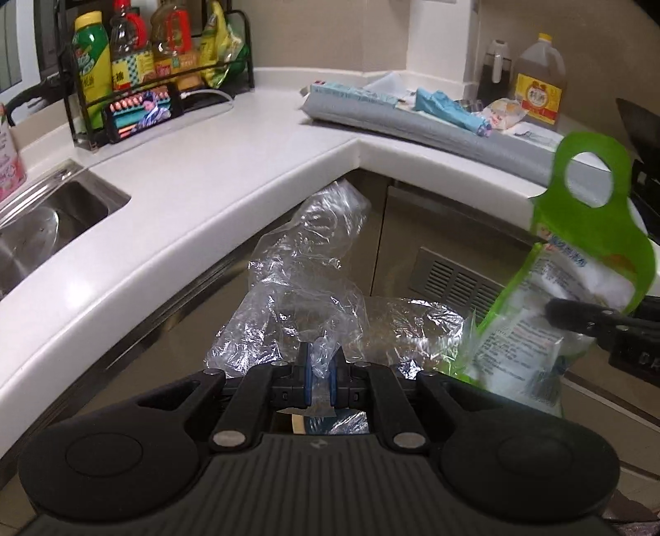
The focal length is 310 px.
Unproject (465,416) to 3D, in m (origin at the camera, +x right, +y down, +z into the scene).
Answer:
(0.035, 0.035, 0.065)

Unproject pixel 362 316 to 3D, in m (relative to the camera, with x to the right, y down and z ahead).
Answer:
(0.025, 0.025, 0.188)

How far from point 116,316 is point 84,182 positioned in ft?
1.070

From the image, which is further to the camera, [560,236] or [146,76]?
[146,76]

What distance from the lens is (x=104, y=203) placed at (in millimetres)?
289

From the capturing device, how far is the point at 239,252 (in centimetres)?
27.8

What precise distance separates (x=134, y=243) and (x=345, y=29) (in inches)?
21.73

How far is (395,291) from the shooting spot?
0.502 meters

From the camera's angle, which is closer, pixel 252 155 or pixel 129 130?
pixel 252 155

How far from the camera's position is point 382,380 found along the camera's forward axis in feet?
0.297

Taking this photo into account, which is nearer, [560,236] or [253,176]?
[560,236]

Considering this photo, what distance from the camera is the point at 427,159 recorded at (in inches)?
12.54

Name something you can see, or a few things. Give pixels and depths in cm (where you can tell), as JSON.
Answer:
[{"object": "white L-shaped counter", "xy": [231, 164], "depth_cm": 30.5}, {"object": "crumpled clear plastic bag", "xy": [305, 284]}, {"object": "sink", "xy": [49, 218]}]

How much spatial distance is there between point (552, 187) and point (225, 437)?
21.4 centimetres

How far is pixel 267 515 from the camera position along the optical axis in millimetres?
38

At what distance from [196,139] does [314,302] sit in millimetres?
338

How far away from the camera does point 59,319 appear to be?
0.148 meters

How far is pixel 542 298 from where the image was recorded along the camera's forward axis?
0.178 metres
